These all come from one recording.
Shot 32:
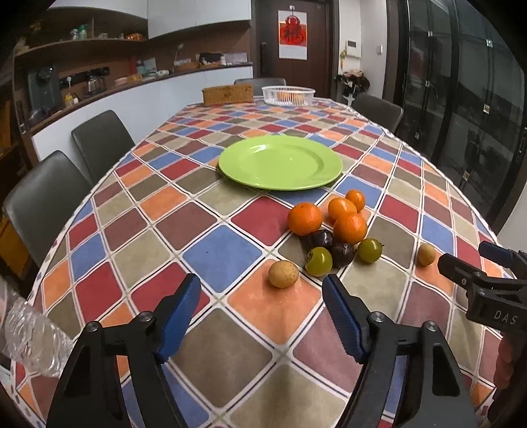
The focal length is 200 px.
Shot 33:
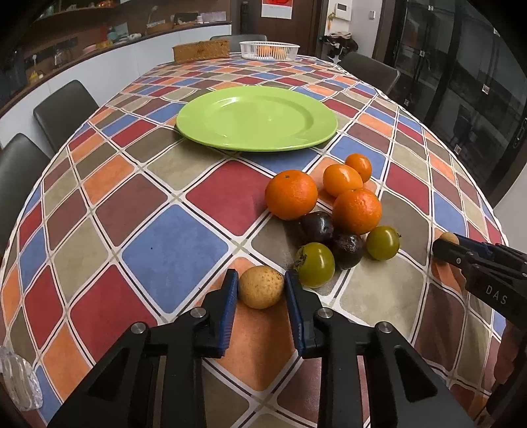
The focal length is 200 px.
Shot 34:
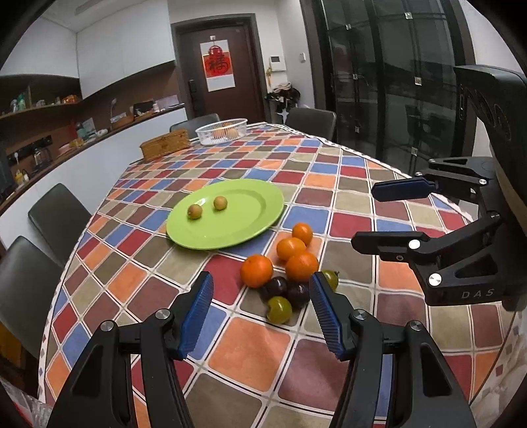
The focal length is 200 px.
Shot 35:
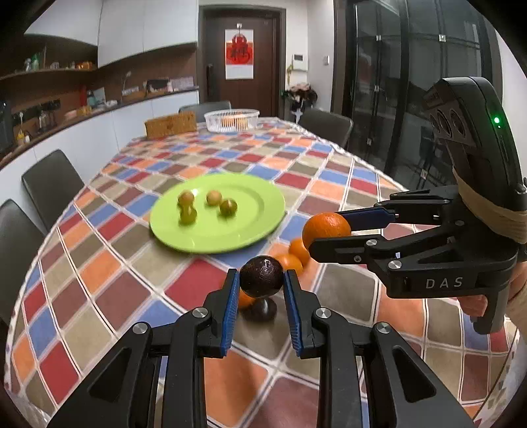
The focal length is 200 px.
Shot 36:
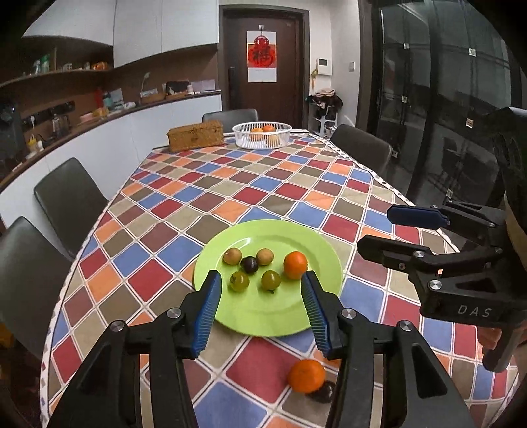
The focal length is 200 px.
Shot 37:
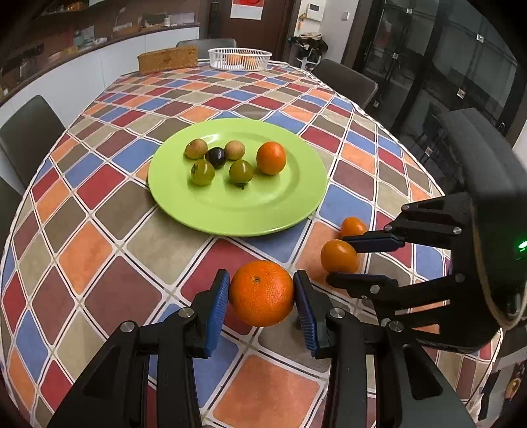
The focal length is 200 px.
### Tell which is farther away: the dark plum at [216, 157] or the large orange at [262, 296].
dark plum

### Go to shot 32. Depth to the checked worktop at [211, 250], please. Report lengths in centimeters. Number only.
22.2

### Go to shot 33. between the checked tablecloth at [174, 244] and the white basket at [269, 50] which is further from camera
white basket

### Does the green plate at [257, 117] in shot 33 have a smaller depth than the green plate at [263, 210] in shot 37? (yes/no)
no

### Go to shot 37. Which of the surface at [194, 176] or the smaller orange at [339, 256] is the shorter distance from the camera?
smaller orange at [339, 256]

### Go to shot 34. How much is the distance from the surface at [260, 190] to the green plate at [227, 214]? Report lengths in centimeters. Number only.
8.6

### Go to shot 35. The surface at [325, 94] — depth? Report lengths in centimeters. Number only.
170.1

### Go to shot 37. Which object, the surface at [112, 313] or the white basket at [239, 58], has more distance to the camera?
white basket at [239, 58]

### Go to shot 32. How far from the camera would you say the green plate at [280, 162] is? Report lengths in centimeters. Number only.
36.1

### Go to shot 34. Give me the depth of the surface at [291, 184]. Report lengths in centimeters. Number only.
44.0

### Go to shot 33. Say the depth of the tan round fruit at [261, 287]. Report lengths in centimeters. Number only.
10.8

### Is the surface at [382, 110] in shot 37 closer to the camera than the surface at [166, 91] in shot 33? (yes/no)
no

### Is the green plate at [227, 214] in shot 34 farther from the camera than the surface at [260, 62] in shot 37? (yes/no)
no

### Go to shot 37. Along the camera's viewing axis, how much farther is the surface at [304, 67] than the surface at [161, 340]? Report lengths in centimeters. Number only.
151.3

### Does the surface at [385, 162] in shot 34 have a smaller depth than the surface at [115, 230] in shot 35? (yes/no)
no

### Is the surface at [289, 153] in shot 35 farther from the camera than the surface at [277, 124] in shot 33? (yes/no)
yes

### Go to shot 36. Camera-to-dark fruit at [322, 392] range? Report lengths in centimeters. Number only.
15.0

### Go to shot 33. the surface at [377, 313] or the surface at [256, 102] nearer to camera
surface at [377, 313]

